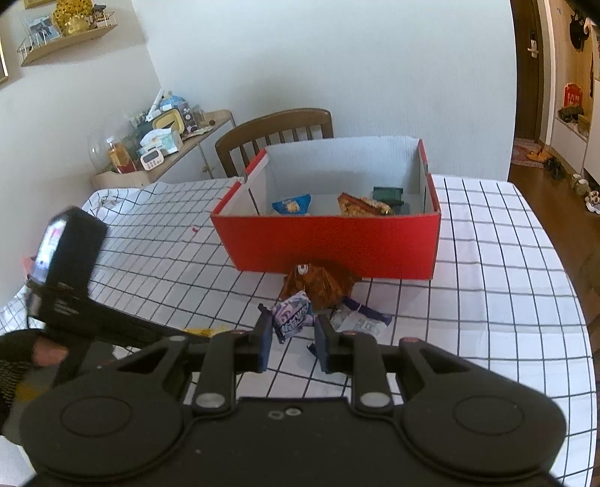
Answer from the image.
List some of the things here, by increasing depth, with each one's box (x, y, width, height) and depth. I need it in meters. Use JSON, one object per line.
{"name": "white blue snack packet", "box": [307, 296, 86, 61], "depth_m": 0.303}
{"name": "brown snack bag", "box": [279, 261, 81, 50], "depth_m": 0.314}
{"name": "red cardboard box", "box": [211, 136, 230, 144], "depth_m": 0.355}
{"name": "brown snack bag", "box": [338, 193, 55, 23], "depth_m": 0.360}
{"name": "blue snack packet", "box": [272, 194, 39, 21], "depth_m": 0.464}
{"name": "white digital timer", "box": [141, 149, 23, 21], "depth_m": 0.857}
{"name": "brown wooden chair", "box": [215, 108, 119, 69], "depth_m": 0.982}

